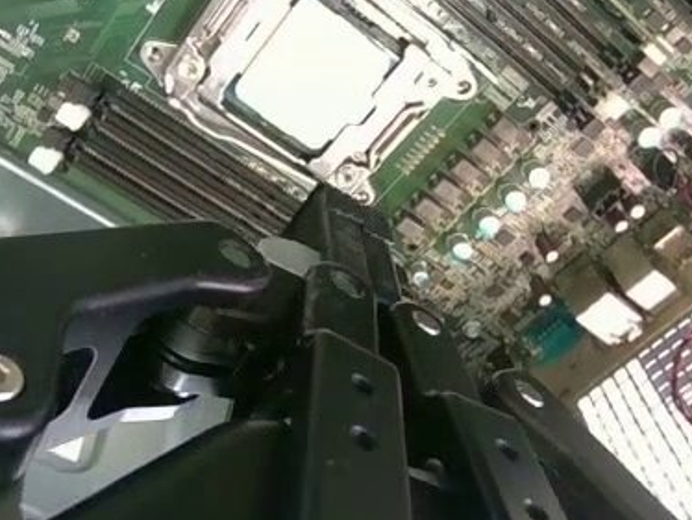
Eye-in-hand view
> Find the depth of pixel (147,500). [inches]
2.8 inches
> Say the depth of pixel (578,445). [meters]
0.114 meters
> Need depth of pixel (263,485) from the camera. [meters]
0.080 meters
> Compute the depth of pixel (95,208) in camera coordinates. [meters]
0.279 meters
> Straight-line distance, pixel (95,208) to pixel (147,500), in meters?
0.227 meters
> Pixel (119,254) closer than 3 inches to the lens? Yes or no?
no
